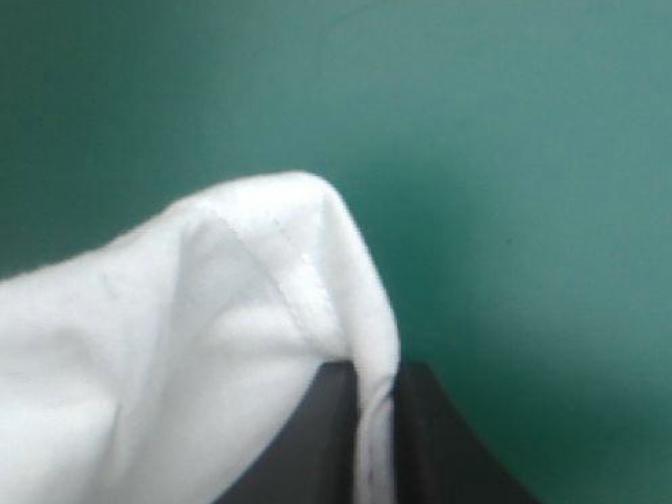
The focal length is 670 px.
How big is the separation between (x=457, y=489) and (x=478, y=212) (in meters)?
0.054

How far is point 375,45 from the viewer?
0.389 ft

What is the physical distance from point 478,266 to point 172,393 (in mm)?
61

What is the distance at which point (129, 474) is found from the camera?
12.9cm

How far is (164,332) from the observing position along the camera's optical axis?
0.123 metres

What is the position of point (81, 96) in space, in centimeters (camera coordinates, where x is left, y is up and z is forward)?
(4.7, 2.9, 12.5)

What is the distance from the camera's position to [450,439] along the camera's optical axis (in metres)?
0.091

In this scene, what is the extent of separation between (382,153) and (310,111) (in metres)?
0.015

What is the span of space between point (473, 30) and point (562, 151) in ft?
0.087

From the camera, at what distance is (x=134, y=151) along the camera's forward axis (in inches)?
4.93

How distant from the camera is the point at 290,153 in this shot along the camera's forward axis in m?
0.122

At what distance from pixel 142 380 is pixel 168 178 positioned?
1.46 inches

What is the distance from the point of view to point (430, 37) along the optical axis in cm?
11.7

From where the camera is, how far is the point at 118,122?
0.125m

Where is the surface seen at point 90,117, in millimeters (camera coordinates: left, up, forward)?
(45, 25, 126)

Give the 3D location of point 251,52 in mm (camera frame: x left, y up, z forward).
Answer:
(15, 36, 121)

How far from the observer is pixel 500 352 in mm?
121
